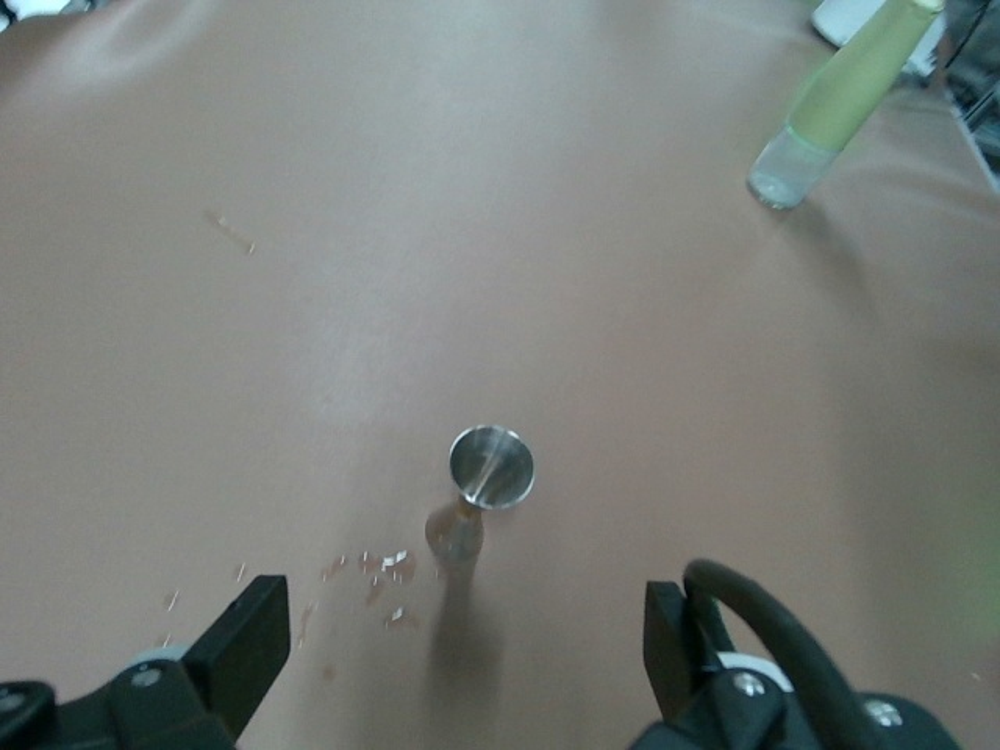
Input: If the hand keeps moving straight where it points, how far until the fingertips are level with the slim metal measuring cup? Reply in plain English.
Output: Roughly 17.8 cm ahead of the tips.
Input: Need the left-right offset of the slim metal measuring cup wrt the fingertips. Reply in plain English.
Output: Approximately 0.3 cm right.
